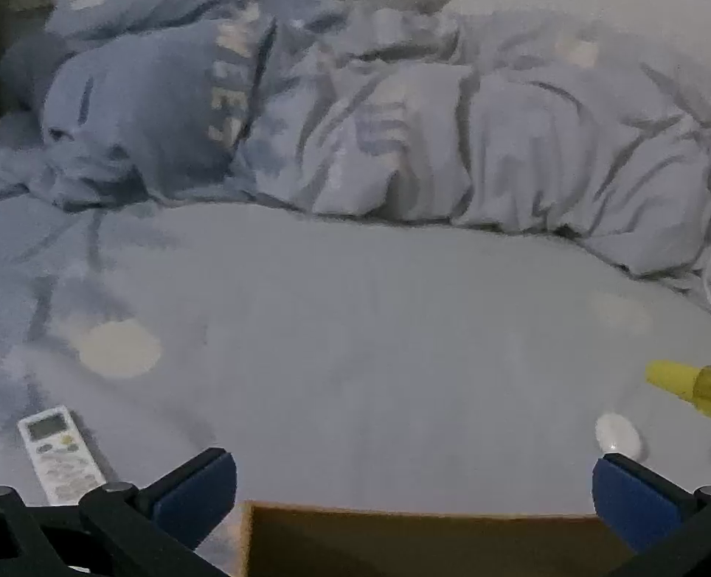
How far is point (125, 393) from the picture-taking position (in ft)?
1.477

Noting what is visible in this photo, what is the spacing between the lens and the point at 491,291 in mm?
699

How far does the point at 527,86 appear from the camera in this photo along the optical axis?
927mm

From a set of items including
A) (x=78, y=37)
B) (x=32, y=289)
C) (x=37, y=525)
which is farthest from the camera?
(x=78, y=37)

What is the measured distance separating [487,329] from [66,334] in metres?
0.460

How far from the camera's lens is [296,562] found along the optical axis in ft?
0.928

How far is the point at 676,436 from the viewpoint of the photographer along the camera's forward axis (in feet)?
1.690

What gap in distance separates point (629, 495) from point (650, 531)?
1.3cm

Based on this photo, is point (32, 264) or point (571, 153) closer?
point (32, 264)

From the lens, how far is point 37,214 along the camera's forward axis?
2.197ft

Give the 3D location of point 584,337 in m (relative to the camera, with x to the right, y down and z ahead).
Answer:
(0.284, 0.059, 0.647)

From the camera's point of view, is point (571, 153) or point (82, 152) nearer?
point (82, 152)

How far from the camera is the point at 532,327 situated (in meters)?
0.643

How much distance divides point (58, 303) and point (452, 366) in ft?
1.389

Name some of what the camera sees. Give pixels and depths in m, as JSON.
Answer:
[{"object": "cardboard box", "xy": [422, 543], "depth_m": 0.277}, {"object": "bed sheet", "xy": [385, 309], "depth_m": 0.623}]

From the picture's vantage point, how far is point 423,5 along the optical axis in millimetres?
1163

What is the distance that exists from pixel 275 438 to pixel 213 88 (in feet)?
1.865

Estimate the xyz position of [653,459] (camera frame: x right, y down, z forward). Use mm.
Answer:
(299, 172, 482)
